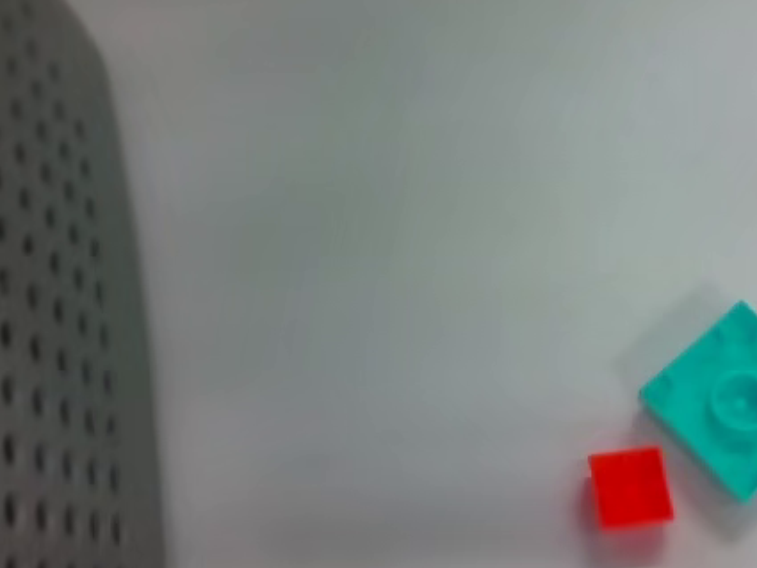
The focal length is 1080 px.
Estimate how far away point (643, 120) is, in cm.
27.1
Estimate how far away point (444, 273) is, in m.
0.265
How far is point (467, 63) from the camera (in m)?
0.283
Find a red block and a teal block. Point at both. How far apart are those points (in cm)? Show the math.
Red block: pixel (631, 485), depth ≈ 23.2 cm
Teal block: pixel (738, 397), depth ≈ 23.7 cm
Gap in the image plane ≈ 3.0 cm
Depth gap = 23.7 - 23.2 = 0.5 cm
Total distance = √(gap in the image plane² + depth gap²) = √(3.0² + 0.5²) = 3.0 cm
